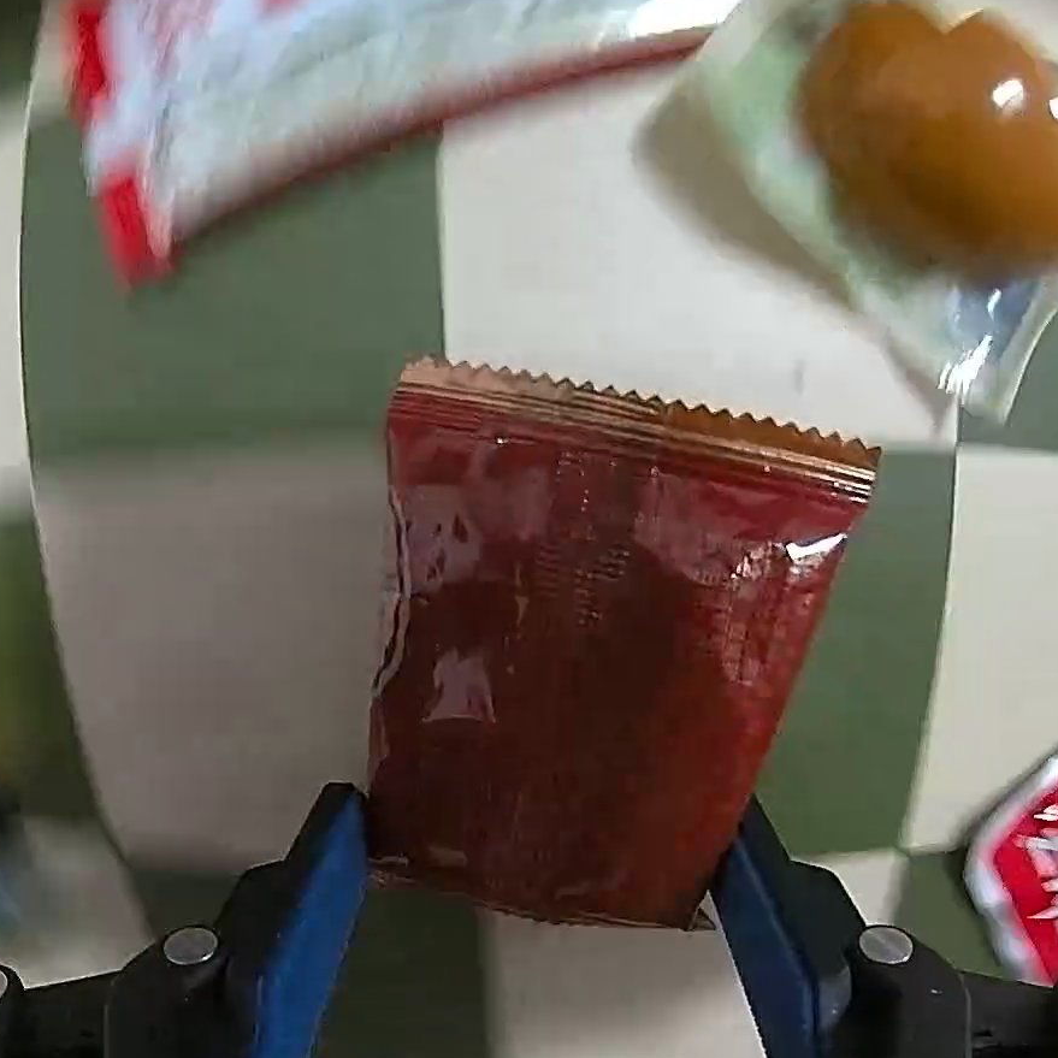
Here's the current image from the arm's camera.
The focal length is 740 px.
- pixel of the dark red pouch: (589, 660)
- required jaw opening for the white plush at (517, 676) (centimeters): Not found
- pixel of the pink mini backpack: Pink mini backpack not found
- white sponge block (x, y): White sponge block not visible
